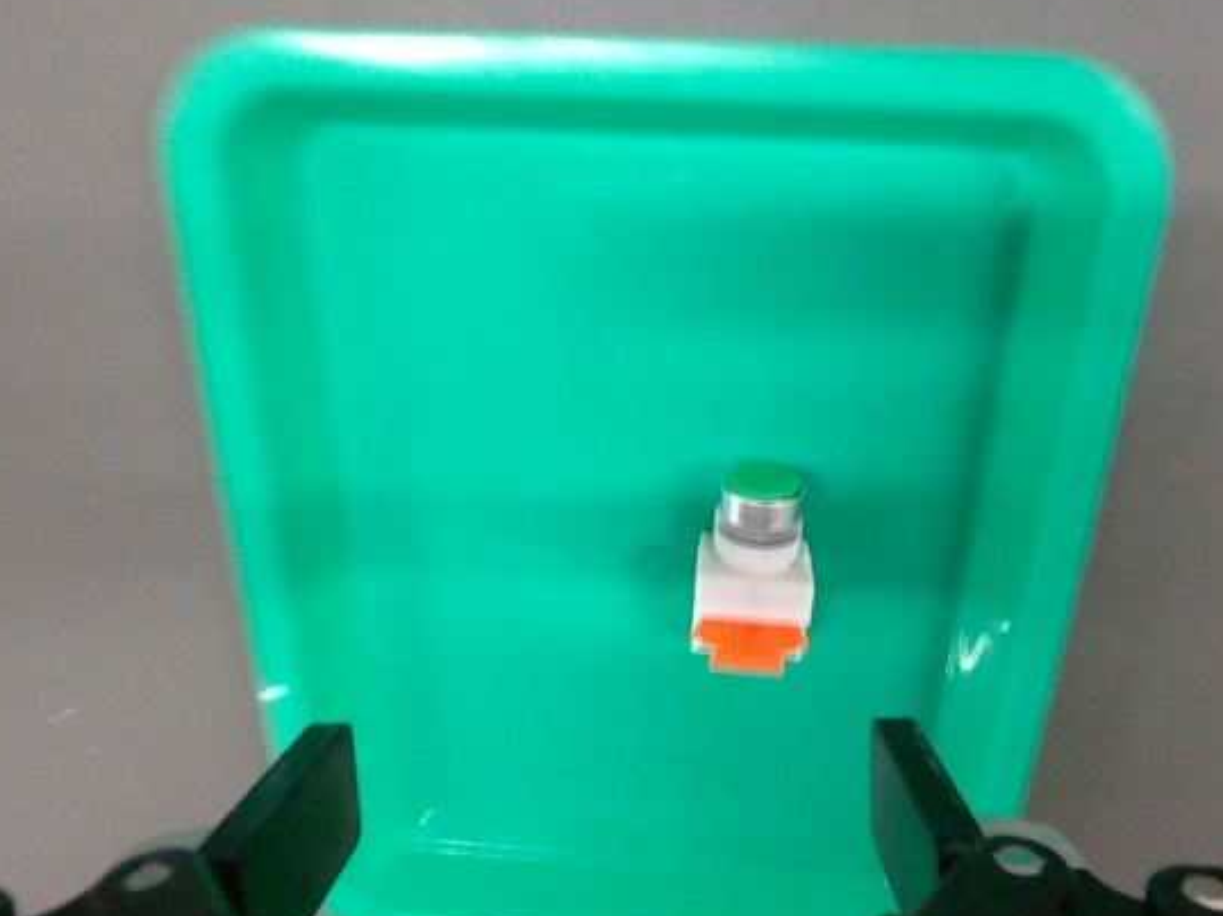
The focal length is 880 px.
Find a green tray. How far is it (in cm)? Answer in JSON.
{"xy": [517, 287], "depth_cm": 26.8}
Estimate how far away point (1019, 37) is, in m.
0.232
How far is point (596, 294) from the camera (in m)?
0.267
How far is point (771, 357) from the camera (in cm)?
27.1
